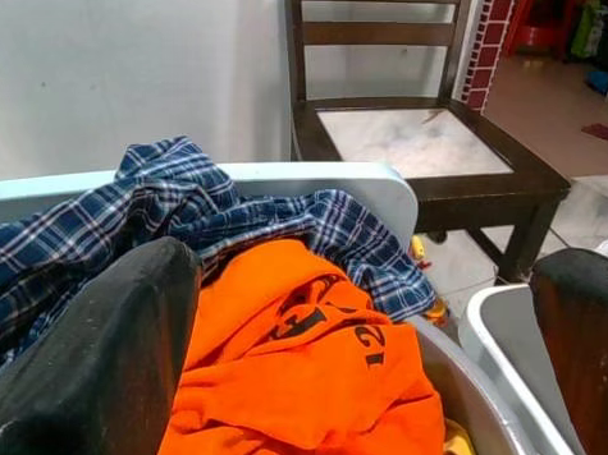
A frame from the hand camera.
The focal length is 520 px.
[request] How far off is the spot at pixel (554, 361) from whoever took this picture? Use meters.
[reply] 0.09
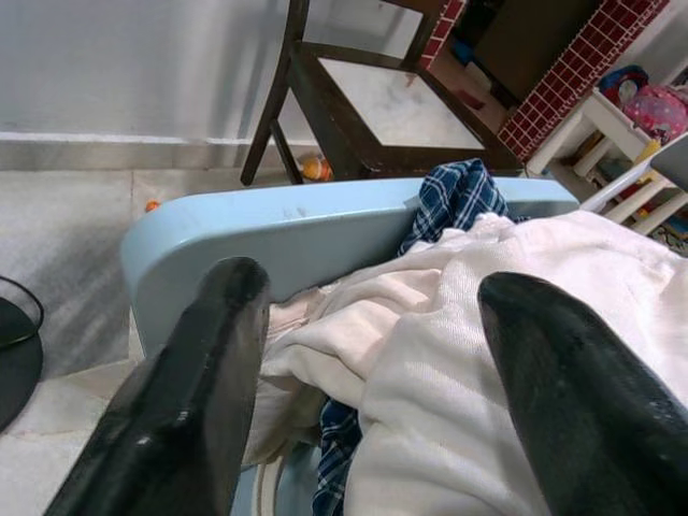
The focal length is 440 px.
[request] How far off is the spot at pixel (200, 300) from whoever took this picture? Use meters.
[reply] 0.08
